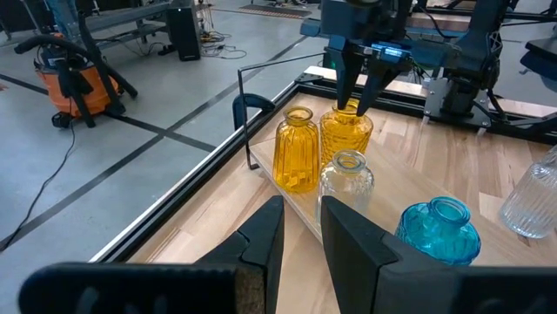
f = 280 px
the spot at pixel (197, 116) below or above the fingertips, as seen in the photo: Above.
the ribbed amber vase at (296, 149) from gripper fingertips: 252 millimeters.
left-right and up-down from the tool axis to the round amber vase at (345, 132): Right 71 millimeters / down 34 millimeters.
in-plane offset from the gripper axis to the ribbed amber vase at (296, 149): Right 9 millimeters / down 55 millimeters.
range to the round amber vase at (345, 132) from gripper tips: 262 millimeters.
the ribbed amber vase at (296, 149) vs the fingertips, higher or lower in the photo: Higher.
